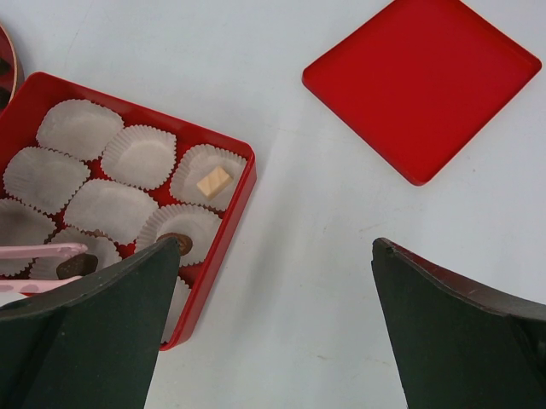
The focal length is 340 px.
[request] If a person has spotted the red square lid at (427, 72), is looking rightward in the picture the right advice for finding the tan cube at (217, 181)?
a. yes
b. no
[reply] b
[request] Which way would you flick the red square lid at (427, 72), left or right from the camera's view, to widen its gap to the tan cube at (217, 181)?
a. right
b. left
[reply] a
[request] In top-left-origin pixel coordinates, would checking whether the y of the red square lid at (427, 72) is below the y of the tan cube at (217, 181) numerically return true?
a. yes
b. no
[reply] a
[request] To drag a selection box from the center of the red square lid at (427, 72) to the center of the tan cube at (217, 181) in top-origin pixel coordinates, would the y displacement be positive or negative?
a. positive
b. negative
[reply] a
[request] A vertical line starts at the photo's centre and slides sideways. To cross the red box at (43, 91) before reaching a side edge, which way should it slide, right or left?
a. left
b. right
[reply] a
